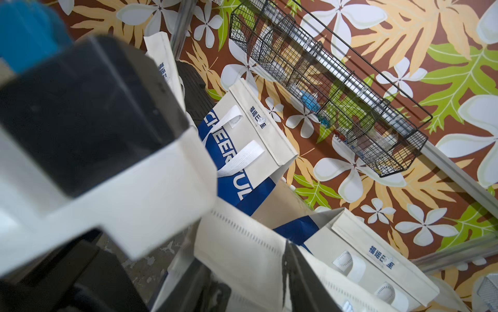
Input: distance gripper fingertips→the white handle strap at (249,153)?
[1] 19.1 centimeters
[2] 9.2 centimeters
[3] 4.4 centimeters
[4] 40.0 centimeters
Output: [1]
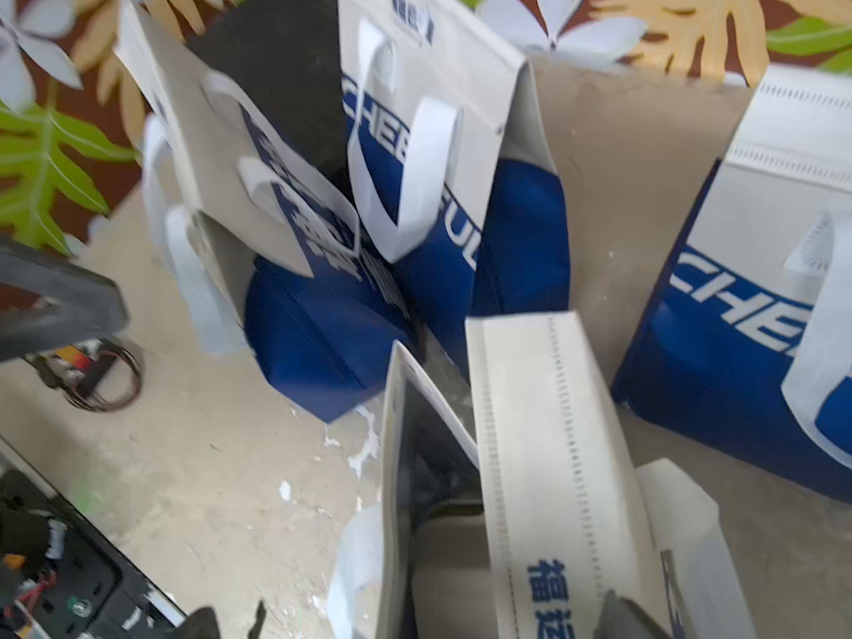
Input: distance gripper fingertips→the white handle strap at (219,336)?
[1] 49.5 centimeters
[2] 26.5 centimeters
[3] 14.1 centimeters
Output: [2]
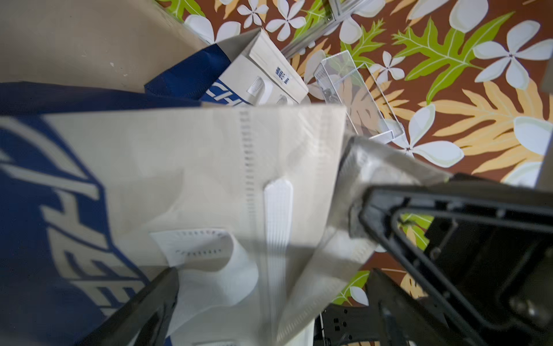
Input: distance gripper fingertips→the bag at (240,71)?
[1] 6.5 centimeters
[2] 13.1 centimeters
[3] 26.3 centimeters
[4] 52.7 centimeters
Output: [3]
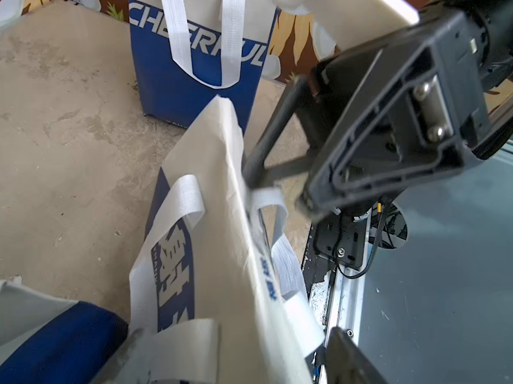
Input: distance gripper fingertips→the bag at (202,13)?
[1] 65.4 centimeters
[2] 117.7 centimeters
[3] 36.4 centimeters
[4] 20.2 centimeters
Output: [3]
